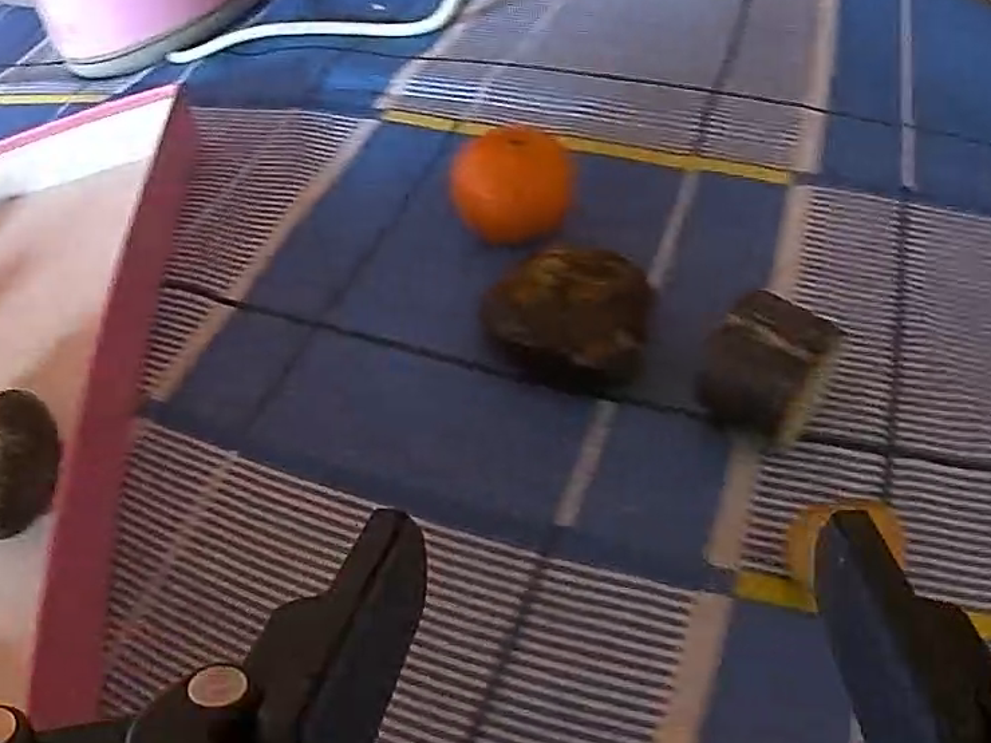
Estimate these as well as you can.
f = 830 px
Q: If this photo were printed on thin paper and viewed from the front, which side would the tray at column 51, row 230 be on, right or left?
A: Left.
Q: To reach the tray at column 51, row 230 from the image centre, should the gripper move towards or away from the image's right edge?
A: Away from.
